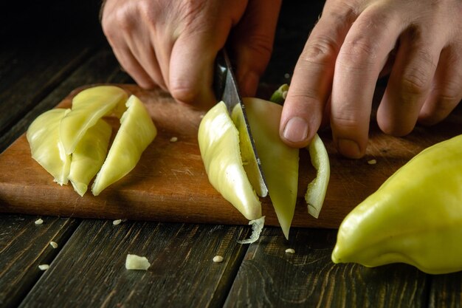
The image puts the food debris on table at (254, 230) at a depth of 528 millimetres.
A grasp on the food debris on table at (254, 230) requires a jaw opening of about 7 millimetres.
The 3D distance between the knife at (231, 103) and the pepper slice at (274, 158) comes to 67 millimetres.
